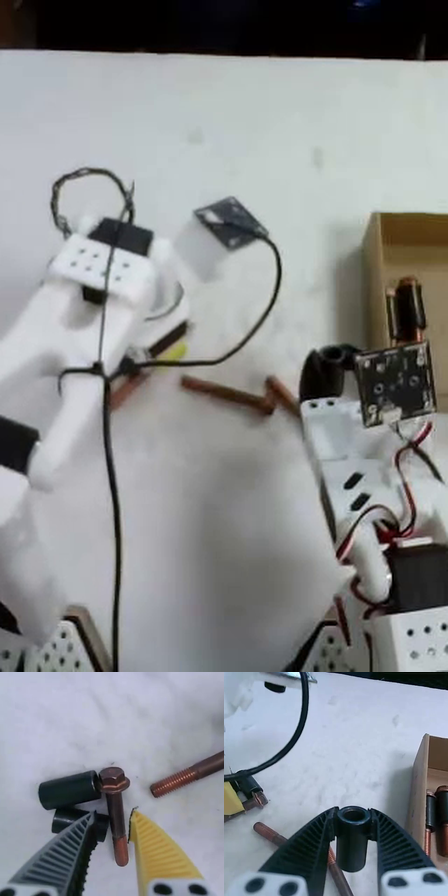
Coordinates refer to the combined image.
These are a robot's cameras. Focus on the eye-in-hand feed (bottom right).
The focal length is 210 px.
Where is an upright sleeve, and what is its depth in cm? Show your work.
Position in the image: (353, 845)
Endpoints: (355, 806), (355, 871)
Size in pixels = 871 - 806 = 65 px
Real size ≈ 4.2 cm
Distance from the camera = focal length * real size / size in pixels = 210 * 4.2 / 65 = 13.6 cm
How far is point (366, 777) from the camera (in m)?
0.261
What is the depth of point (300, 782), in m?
0.250
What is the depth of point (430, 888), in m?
0.069
